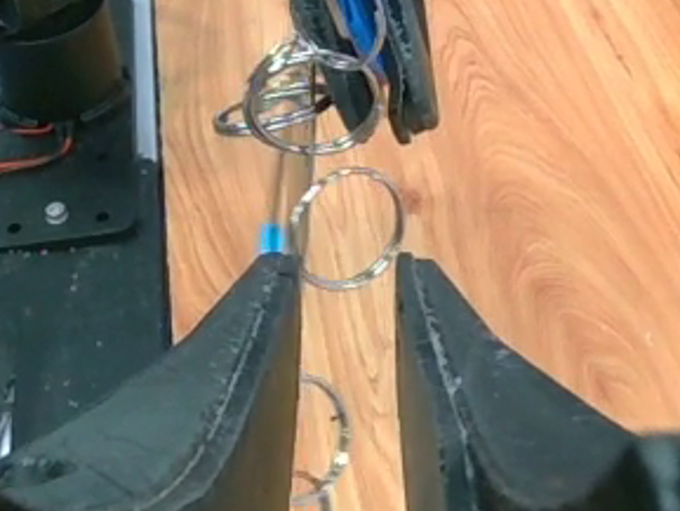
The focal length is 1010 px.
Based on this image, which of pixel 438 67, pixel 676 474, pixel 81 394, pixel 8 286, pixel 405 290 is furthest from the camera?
pixel 438 67

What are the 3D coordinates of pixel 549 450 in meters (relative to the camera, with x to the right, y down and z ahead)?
(0.016, 0.015, 0.079)

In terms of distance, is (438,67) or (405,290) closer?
(405,290)

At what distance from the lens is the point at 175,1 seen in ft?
1.93

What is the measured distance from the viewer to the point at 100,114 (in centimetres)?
50.6

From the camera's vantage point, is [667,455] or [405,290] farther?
[405,290]

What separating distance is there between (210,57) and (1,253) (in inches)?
6.44

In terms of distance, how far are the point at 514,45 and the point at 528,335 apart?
0.19m

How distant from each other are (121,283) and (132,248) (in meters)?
0.02

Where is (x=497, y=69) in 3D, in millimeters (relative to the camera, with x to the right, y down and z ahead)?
(86, -101, 541)

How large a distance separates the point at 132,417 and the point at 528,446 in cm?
3.4

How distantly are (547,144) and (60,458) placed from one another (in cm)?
44.7

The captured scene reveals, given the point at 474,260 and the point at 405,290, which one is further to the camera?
the point at 474,260

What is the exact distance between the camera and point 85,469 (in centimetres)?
7.5

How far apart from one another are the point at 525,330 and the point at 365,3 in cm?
28.6

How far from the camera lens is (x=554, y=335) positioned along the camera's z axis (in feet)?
1.42

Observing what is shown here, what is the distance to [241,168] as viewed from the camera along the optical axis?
1.638 feet

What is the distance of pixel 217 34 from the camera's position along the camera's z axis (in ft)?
1.85

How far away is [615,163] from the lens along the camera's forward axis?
49.4 centimetres

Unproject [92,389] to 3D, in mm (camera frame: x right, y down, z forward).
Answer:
(-100, 54, 418)

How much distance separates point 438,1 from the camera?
58.1 centimetres

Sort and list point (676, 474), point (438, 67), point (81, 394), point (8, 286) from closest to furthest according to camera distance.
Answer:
point (676, 474)
point (81, 394)
point (8, 286)
point (438, 67)

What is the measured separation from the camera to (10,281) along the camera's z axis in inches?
17.76
